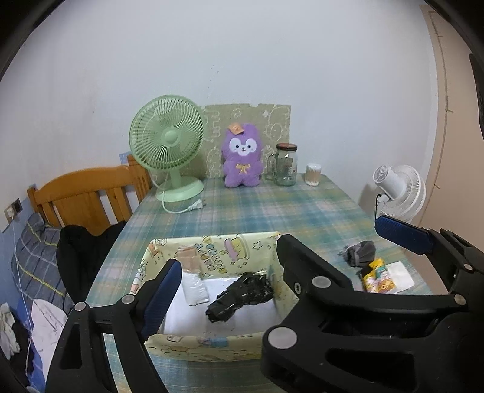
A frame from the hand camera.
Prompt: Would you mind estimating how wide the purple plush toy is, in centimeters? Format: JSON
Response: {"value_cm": 13}

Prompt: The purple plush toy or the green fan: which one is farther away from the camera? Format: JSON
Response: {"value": "purple plush toy"}

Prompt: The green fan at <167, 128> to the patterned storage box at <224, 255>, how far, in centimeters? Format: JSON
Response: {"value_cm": 35}

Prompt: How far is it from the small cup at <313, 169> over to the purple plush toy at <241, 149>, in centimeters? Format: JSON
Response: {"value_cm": 26}

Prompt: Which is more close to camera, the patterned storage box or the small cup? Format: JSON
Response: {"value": "patterned storage box"}

